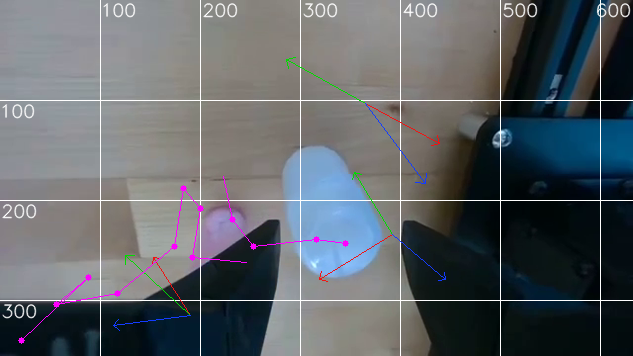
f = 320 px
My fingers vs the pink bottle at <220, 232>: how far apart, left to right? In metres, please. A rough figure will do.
0.06 m left.
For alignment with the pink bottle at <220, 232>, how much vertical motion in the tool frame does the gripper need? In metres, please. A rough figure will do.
0.03 m down.
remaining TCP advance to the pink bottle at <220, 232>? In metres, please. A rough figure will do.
Around 0.06 m.
